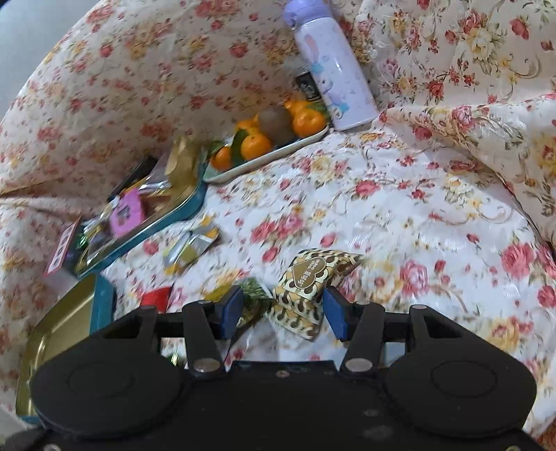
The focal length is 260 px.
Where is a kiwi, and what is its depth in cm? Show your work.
Location: (275, 119)
Opposite edges: (262, 133), (292, 118)
Size in the image = √((292 − 262)² + (133 − 118)²) = 34 px
Actual size ≈ 4.6 cm
Depth = focal length × actual size ÷ size in the image = 260 × 4.6 ÷ 34 = 35.2 cm
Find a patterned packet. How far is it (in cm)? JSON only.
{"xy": [315, 270], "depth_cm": 14.6}
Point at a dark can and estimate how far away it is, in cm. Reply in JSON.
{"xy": [305, 82], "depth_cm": 33.8}
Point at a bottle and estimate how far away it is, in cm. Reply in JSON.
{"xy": [334, 68], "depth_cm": 27.0}
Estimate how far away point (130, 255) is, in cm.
32.6
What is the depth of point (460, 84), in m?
0.169
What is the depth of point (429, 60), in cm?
19.2
